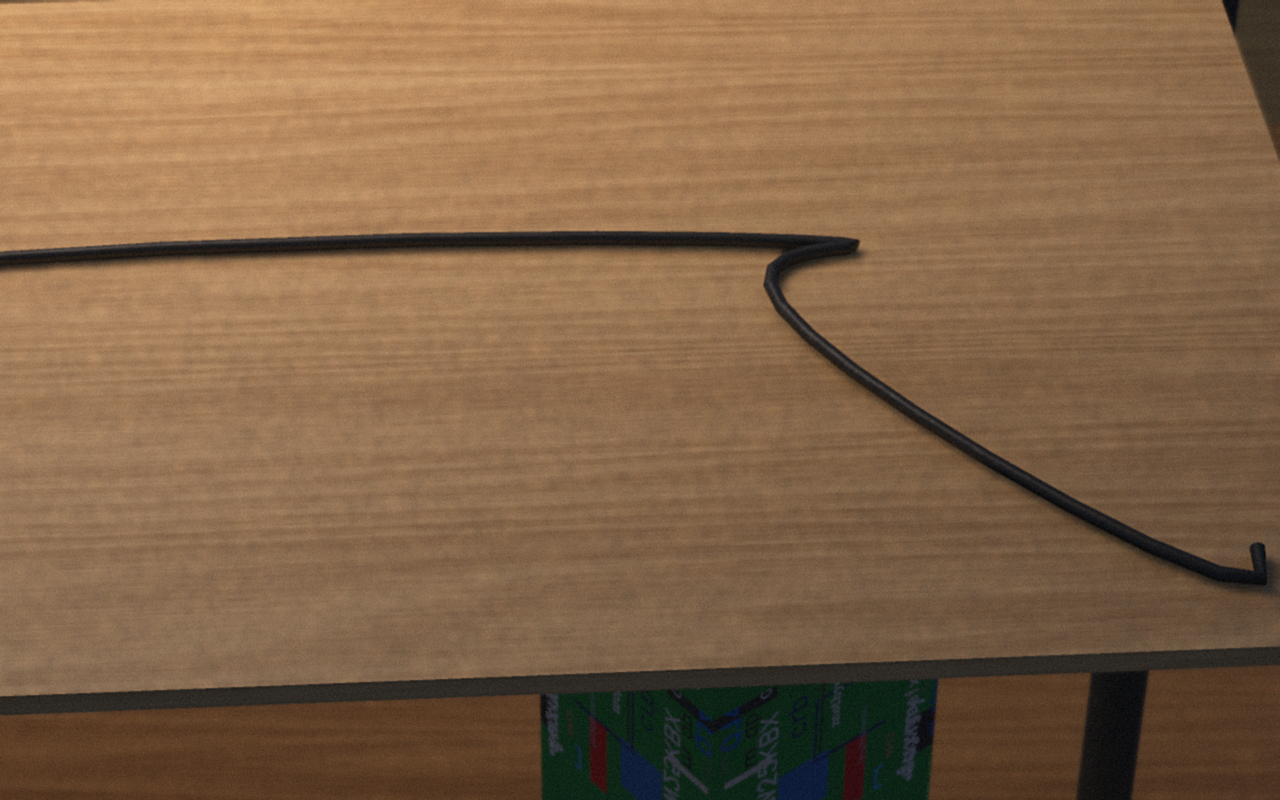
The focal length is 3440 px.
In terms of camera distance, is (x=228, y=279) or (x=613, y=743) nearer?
(x=228, y=279)

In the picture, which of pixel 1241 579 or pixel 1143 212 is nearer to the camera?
pixel 1241 579

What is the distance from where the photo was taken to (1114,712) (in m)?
0.995

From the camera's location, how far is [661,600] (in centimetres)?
66.5

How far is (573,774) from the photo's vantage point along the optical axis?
889 mm

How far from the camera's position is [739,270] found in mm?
749

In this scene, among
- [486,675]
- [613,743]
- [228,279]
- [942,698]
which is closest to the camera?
[486,675]

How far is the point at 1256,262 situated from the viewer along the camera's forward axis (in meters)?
0.752

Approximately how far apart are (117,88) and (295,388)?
0.122 metres

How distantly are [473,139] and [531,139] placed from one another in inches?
0.52

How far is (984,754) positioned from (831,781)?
20.3 centimetres

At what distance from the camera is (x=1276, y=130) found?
1.324m

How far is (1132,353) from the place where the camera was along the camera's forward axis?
2.383 ft

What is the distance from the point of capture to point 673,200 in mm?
769

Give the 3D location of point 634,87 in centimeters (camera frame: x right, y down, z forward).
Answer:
(-0.1, -7.3, 80.4)

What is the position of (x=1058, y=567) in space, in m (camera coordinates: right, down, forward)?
(0.082, 0.033, 0.673)

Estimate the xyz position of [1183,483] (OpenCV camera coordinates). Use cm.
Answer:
(11.0, 1.7, 69.3)

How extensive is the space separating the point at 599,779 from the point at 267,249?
195 mm

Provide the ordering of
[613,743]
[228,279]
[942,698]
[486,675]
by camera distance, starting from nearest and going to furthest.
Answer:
1. [486,675]
2. [228,279]
3. [613,743]
4. [942,698]

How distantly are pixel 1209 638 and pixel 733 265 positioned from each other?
0.148m

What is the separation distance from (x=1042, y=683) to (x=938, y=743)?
0.144ft

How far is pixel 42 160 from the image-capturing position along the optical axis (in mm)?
780

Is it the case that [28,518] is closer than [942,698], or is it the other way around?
[28,518]
